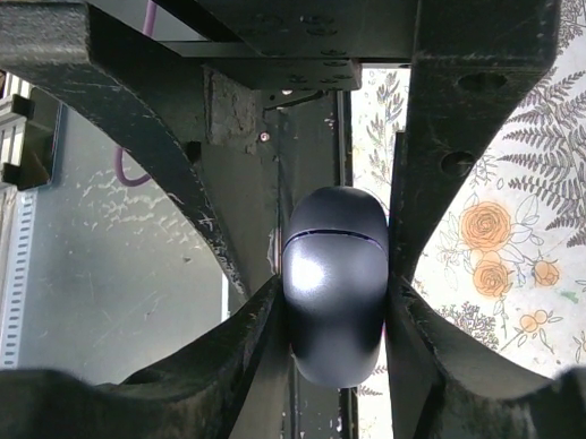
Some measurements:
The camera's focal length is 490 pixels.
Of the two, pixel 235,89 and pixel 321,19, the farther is pixel 235,89.
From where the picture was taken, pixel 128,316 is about 562 mm away.
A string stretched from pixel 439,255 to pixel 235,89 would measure 278 mm.
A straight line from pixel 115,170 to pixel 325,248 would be 560 mm long.
